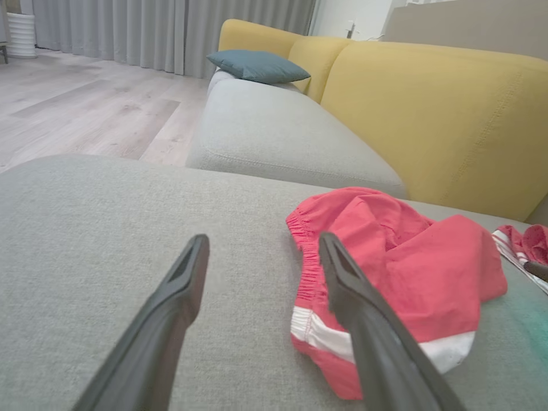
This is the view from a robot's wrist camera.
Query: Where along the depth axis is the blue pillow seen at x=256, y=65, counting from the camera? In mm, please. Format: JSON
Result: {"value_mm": 1589}
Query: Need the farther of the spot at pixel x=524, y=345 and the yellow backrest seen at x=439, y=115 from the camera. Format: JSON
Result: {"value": "yellow backrest seen at x=439, y=115"}
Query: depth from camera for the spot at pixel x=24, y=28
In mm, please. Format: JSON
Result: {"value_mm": 2332}
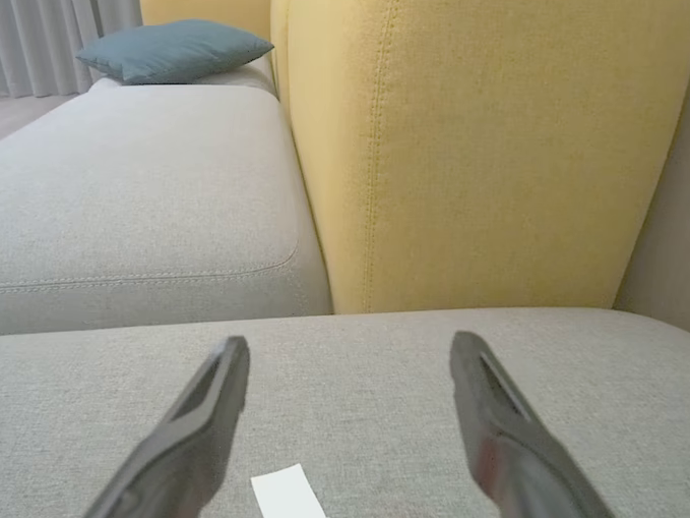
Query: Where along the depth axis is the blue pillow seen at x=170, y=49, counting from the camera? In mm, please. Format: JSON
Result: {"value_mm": 1497}
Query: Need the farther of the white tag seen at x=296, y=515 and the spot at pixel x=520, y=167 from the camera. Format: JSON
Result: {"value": "spot at pixel x=520, y=167"}
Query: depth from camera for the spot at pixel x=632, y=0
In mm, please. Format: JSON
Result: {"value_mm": 404}
